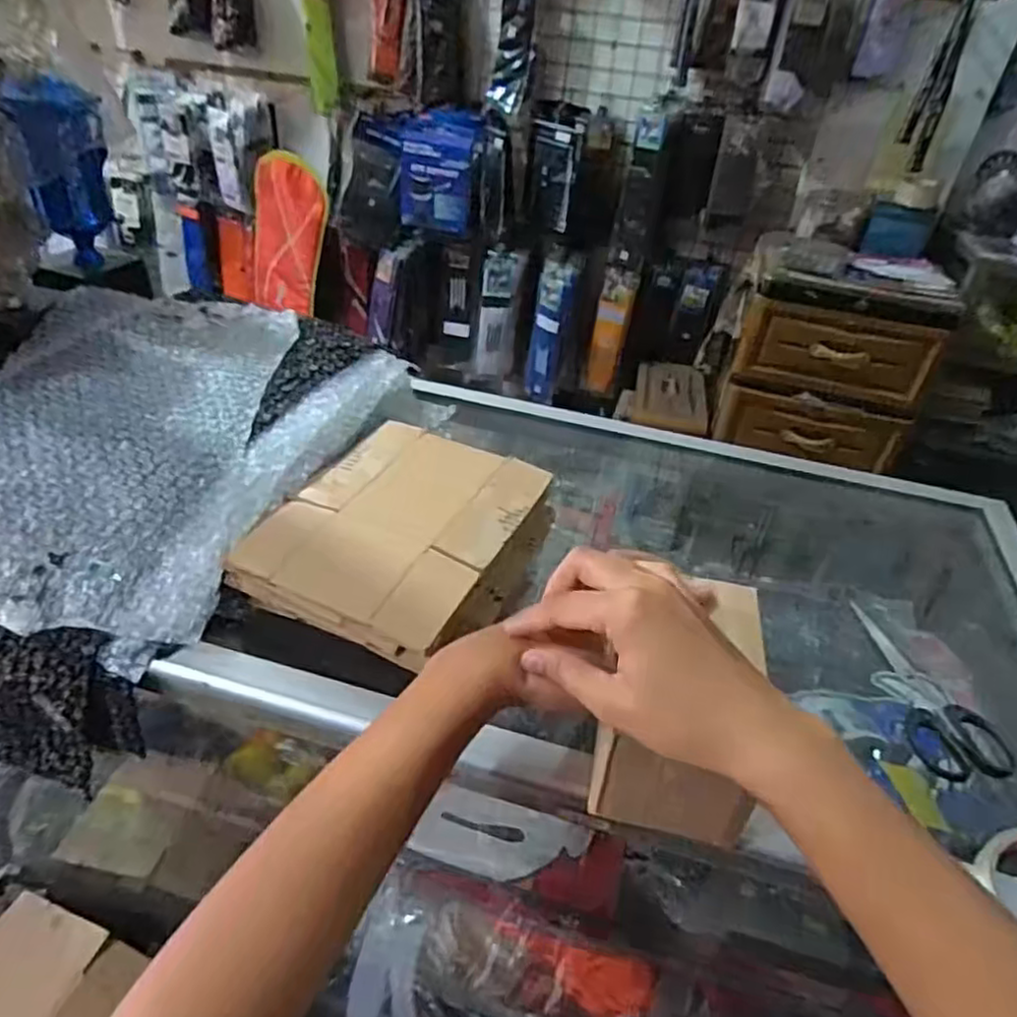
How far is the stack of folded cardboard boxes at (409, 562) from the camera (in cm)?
51.5
